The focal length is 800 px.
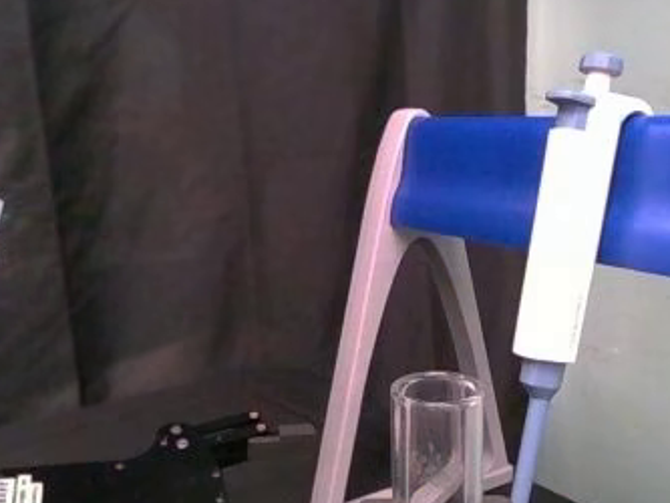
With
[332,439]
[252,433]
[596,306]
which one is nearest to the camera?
[252,433]

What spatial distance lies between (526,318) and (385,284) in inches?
6.56

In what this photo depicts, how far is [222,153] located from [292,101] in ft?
0.297

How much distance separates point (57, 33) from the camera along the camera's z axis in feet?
2.306

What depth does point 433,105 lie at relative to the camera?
0.858 m

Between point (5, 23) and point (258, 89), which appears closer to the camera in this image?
point (5, 23)

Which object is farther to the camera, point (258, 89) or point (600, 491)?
point (600, 491)

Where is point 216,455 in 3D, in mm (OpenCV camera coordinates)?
(-57, 100, 387)

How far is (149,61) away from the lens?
2.461 feet

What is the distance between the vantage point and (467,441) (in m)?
0.136

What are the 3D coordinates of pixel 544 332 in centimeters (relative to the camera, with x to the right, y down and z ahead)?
(9.3, 3.6, 34.6)

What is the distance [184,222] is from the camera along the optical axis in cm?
79.8

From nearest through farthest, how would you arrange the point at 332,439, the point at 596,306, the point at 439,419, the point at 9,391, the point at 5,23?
1. the point at 439,419
2. the point at 332,439
3. the point at 5,23
4. the point at 9,391
5. the point at 596,306

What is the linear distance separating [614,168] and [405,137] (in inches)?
6.58

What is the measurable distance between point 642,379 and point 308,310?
14.69 inches

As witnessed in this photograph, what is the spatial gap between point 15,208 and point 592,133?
53.6cm

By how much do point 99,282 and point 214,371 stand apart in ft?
0.526

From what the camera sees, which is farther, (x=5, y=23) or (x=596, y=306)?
(x=596, y=306)

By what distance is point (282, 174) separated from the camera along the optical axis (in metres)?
0.830

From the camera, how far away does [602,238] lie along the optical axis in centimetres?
35.7

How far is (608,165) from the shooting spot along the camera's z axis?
1.124 feet

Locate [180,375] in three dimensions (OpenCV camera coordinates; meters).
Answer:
(-0.160, 0.129, 0.831)

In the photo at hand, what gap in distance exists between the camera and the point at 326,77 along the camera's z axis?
825mm
